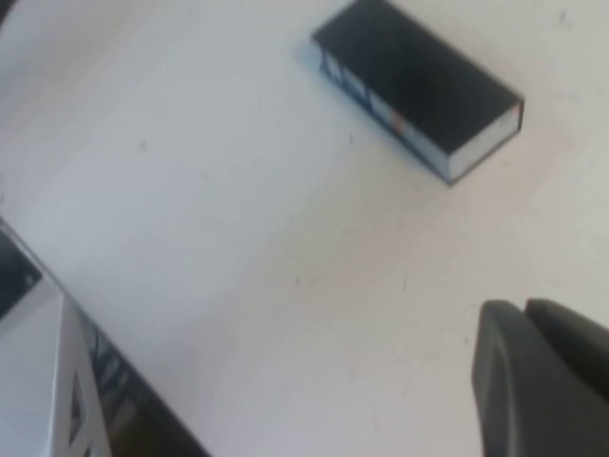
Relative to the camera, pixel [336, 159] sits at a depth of 46.0 centimetres.
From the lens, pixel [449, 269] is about 39.8 centimetres away.
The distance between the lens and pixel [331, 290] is 41.1 centimetres.
